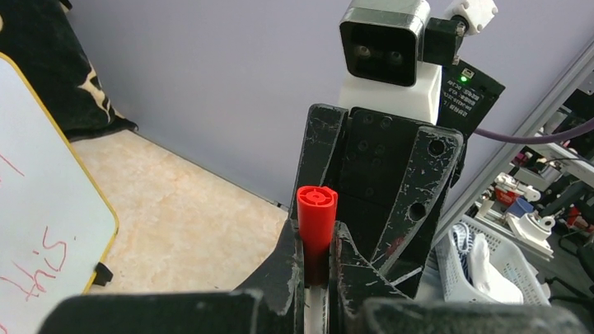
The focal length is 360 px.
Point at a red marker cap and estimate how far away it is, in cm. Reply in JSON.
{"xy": [316, 199], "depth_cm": 11.3}
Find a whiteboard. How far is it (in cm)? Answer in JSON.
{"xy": [39, 218], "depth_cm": 40.6}
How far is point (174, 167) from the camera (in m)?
0.777
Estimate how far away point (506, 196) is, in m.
1.426
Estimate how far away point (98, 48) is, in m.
0.797
